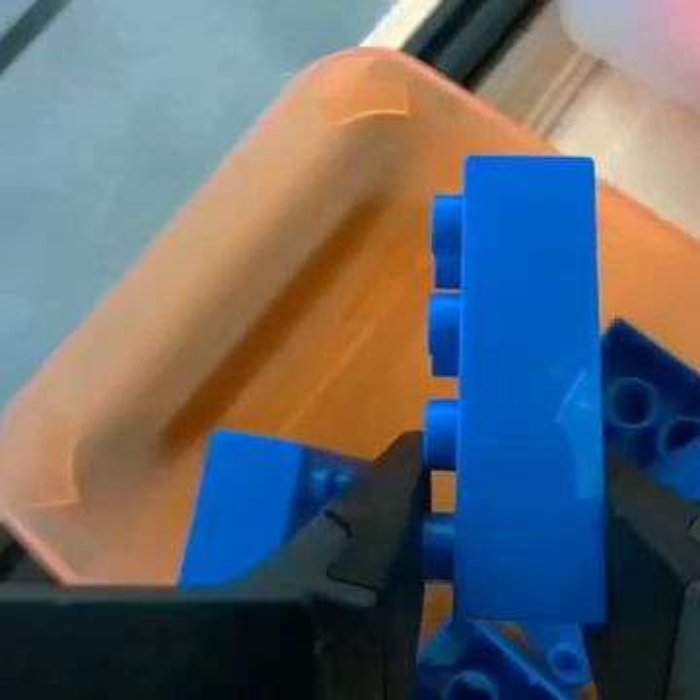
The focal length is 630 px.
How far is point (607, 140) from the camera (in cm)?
19.8
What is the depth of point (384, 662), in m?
0.06
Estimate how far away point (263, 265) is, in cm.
17.3
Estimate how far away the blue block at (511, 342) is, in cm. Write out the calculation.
Physical size ≈ 6.4 cm
Opposite edges: (509, 155), (515, 620)
Size in the image = √((515 - 509)² + (620 - 155)²) = 465 px
Distance = focal length × physical size / size in the image = 630 × 6.4 / 465 = 8.7 cm
